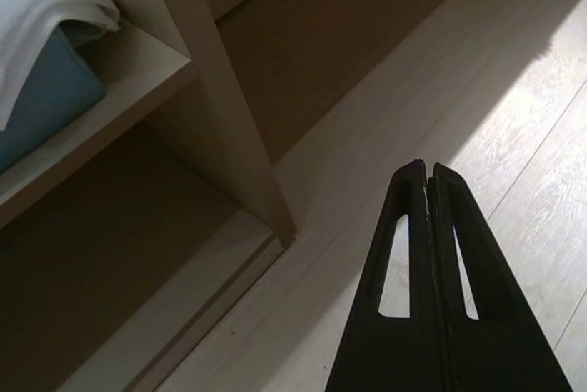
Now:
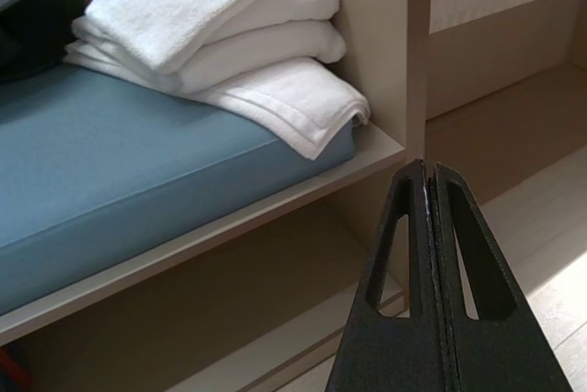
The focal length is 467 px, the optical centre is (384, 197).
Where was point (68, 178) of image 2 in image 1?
out of view
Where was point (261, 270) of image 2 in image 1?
[76, 255]
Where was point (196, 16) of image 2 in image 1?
out of view
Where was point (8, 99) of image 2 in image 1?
out of view
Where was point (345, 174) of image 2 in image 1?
[95, 131]
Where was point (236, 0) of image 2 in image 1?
out of view
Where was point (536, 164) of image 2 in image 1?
[410, 17]
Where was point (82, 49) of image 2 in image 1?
out of view
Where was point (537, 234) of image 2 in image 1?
[426, 111]
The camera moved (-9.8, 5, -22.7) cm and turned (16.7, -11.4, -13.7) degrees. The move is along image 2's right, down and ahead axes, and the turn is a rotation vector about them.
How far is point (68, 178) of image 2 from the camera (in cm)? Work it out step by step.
Same point in image 1: out of view, so can't triangulate
Depth ≈ 51.0 cm
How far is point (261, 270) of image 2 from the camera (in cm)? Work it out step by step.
Same point in image 1: (76, 255)
Lens distortion: small
With the camera's turn undone = (76, 255) rotated by (-16.7, 11.4, 13.7) degrees = (162, 324)
Disparity in x = 162 - 261 = -99 px
Pixels from centre = 162 - 384 = -222 px
Depth = (focal length · move right - pixels from centre · move ahead) / disparity = (467 · (-9.8) - (-222) · (-22.7)) / (-99) = (-4576.6 - 5039.4) / (-99) = -9616 / (-99) = 97.1 cm
